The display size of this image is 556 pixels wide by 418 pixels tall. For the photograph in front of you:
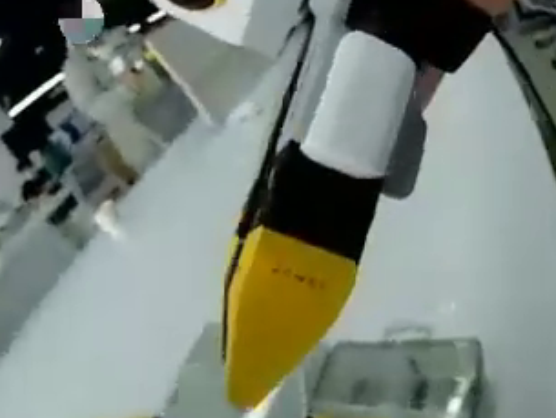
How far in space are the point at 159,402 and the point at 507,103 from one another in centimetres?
60.7

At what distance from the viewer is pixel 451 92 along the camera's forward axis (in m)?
0.584

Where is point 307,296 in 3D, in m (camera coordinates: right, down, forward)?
(0.008, 0.023, 0.101)

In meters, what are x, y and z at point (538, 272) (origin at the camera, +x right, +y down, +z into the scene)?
(0.223, 0.045, 0.271)

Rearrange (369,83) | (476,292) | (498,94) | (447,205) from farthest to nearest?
(498,94)
(447,205)
(476,292)
(369,83)

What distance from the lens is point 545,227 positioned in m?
0.298

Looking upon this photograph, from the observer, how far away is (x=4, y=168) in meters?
4.390

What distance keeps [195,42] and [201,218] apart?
0.775 m

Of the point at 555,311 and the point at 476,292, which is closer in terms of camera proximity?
the point at 555,311

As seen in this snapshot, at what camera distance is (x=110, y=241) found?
1.019 m

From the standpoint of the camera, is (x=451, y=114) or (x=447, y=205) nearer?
(x=447, y=205)

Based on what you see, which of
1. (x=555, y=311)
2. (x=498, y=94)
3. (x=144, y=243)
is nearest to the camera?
(x=555, y=311)

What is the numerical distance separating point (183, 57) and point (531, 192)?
1.102 meters

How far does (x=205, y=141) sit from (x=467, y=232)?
100.8 cm

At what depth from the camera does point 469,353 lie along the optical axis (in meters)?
0.211

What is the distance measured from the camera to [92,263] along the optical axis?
3.169ft

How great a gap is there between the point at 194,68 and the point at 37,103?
461.5 centimetres

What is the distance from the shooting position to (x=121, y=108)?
151.2 centimetres

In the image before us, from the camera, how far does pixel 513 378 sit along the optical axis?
0.221 meters

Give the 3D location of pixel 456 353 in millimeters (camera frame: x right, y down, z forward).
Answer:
(117, 87, 217)

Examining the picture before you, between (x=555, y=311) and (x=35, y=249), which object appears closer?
(x=555, y=311)

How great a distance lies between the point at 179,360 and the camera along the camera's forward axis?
1.449ft

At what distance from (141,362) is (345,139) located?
494mm
